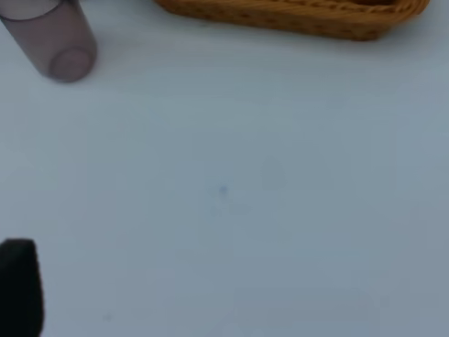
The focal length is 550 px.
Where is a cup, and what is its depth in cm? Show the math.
Pixel: (43, 24)
Opposite edges: (19, 45), (78, 2)
Size in the image = √((78 − 19)² + (45 − 2)²) = 73 px
Real size ≈ 6.5 cm
Distance = focal length × real size ÷ size in the image = 550 × 6.5 ÷ 73 = 49.0 cm
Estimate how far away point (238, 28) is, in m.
0.573
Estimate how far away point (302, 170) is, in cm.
47.5
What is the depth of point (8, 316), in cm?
10.4
